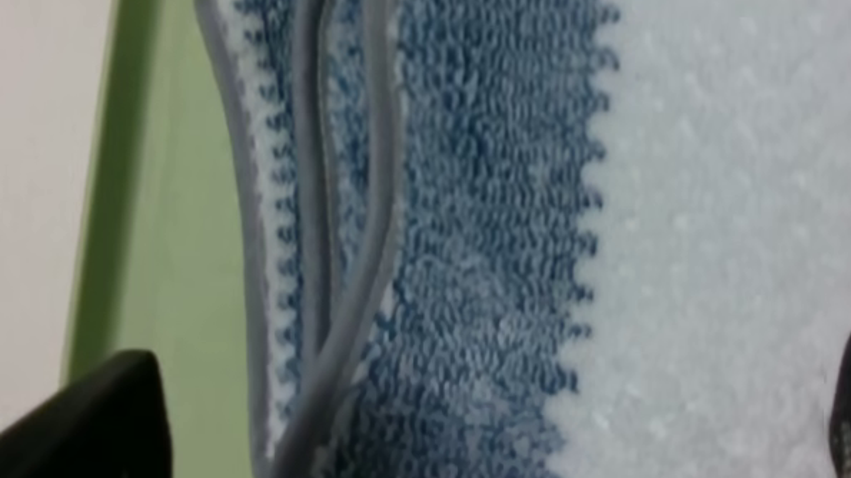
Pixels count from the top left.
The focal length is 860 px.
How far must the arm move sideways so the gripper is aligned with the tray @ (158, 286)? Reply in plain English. 0.088 m to the left, more or less.
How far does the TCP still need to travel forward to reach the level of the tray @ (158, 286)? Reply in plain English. 0.111 m from the fingertips.
